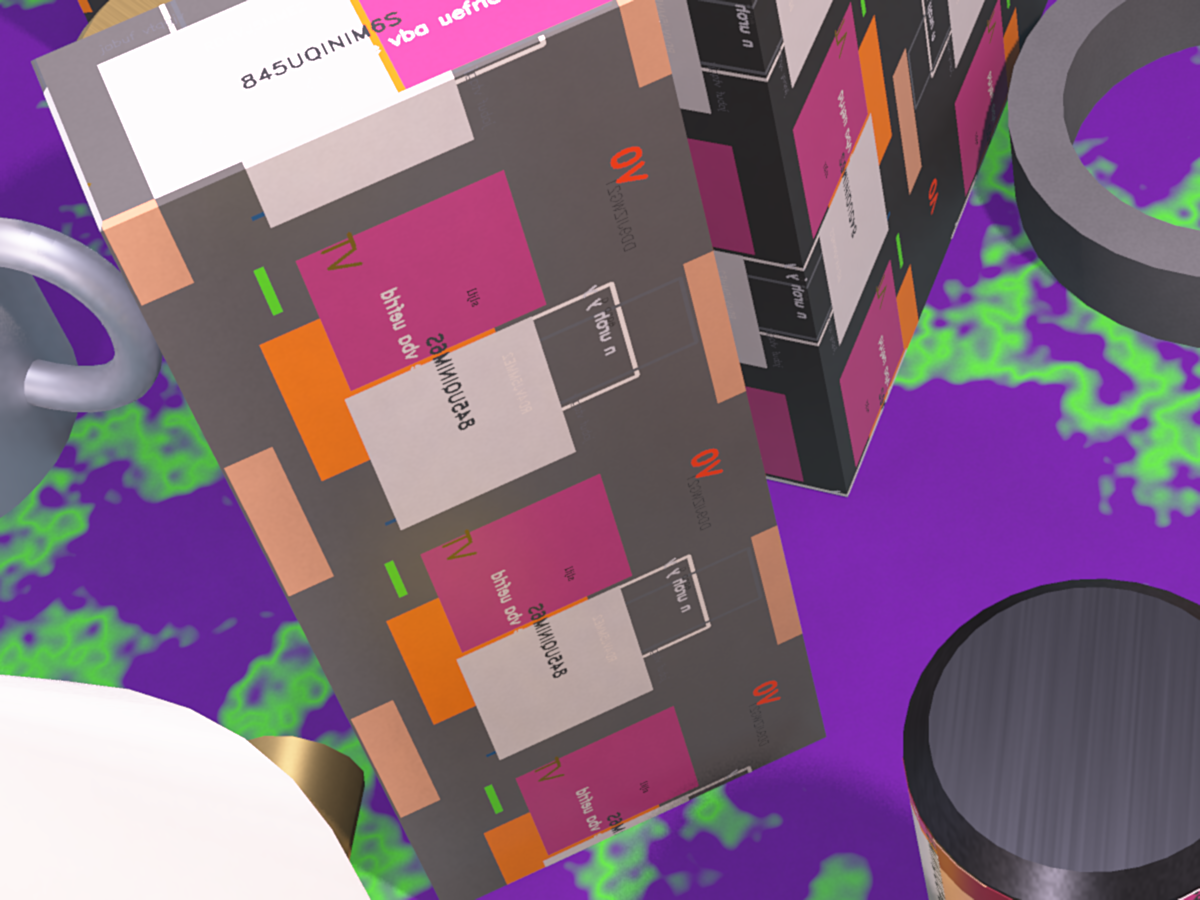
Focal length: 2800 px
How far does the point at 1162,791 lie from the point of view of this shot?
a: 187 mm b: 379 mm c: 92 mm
b

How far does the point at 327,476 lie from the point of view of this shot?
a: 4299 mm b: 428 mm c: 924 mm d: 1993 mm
b

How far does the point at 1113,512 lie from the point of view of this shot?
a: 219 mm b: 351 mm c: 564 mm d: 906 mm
c

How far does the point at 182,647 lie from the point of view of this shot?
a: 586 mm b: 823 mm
a

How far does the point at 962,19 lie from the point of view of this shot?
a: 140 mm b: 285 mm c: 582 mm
c

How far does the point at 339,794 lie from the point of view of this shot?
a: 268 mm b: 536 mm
b

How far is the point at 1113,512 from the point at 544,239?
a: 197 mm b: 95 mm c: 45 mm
a

